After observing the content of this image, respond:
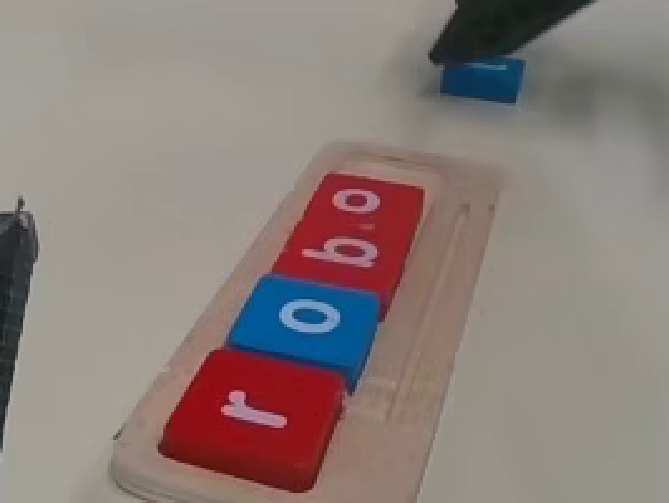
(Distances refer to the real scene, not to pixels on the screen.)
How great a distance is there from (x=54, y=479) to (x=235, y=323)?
5.3 centimetres

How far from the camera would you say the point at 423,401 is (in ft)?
0.71

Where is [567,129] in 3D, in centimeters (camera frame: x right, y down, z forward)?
(8.6, -4.6, 36.8)

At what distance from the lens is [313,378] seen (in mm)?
213

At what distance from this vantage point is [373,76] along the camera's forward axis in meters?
0.40

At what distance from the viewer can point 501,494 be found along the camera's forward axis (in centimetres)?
20.4

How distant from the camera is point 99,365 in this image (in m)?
0.23

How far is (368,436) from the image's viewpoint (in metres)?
0.21

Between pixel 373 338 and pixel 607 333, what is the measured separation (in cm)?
6.4

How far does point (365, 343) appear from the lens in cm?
22.6

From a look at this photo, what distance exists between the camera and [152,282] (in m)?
0.26

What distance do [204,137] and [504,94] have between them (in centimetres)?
12.1

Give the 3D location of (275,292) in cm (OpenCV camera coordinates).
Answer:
(-1.4, 0.9, 24.0)

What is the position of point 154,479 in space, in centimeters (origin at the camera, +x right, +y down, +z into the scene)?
(-3.5, 4.3, 19.3)

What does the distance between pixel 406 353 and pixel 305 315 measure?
0.03 metres

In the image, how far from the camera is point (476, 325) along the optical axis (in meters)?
0.26

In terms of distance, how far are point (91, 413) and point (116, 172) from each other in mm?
117

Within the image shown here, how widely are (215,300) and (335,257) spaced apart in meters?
0.04
